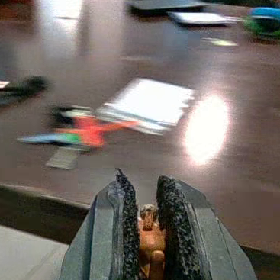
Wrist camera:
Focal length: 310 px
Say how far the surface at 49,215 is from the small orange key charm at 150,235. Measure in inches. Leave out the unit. 4.9
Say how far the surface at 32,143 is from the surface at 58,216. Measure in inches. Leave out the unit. 2.9
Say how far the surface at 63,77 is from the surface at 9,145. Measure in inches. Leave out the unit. 5.5
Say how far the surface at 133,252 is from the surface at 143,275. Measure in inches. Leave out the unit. 0.7
